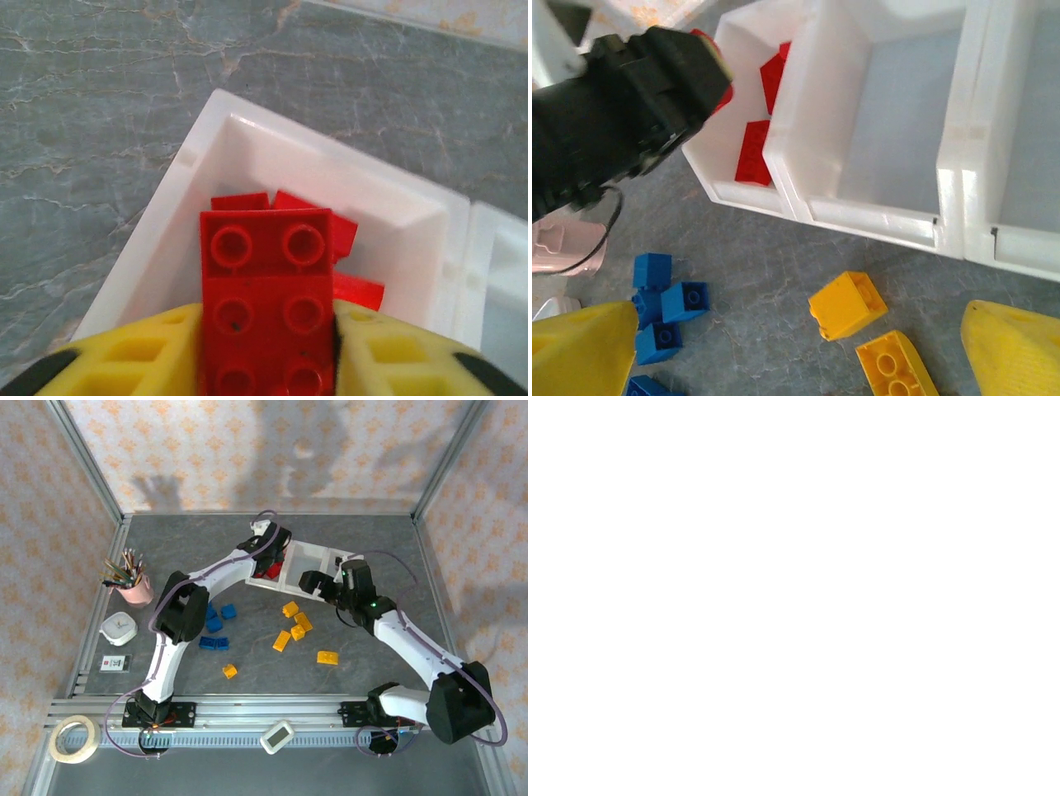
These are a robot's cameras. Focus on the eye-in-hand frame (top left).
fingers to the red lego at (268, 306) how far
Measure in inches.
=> 0.7 in.
